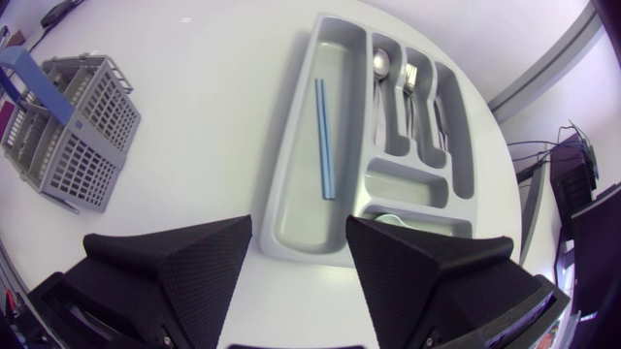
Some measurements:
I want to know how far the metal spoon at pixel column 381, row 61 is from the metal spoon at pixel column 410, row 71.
Approx. 6.4 cm
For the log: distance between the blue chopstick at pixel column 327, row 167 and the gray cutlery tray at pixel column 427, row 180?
Approx. 13.6 cm
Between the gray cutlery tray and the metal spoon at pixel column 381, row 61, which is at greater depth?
The metal spoon
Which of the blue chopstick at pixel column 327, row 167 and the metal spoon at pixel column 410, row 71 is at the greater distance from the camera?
The metal spoon
